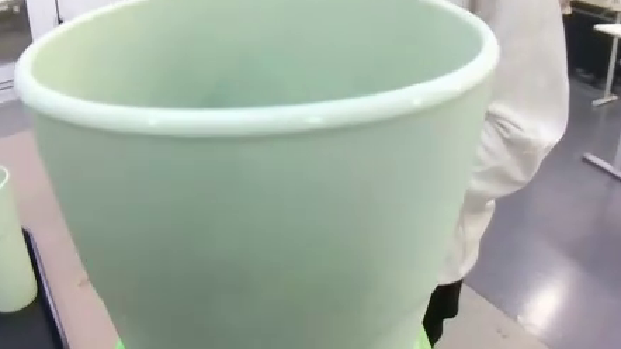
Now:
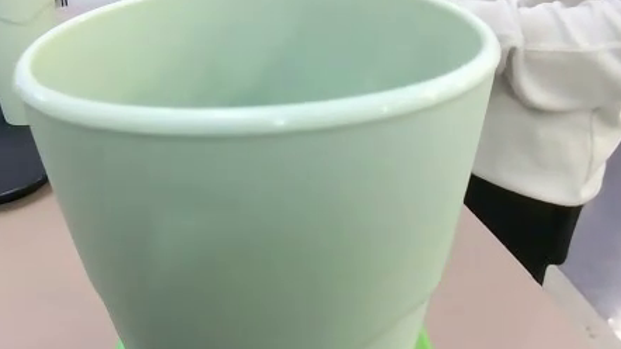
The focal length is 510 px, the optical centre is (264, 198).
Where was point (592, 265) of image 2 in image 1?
[493, 272]
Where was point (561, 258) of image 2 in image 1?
[454, 313]
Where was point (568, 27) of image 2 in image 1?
hidden
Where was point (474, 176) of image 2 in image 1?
hidden
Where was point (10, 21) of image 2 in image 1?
out of view
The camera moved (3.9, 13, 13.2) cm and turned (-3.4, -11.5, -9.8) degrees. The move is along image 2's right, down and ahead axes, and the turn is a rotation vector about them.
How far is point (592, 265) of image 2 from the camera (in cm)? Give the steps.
In image 1: (493, 272)
Lens distortion: too large to triangulate
Depth by eye ≈ 164.8 cm
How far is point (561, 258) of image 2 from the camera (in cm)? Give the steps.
In image 1: (454, 313)
Lens distortion: too large to triangulate
Depth by eye ≈ 59.9 cm
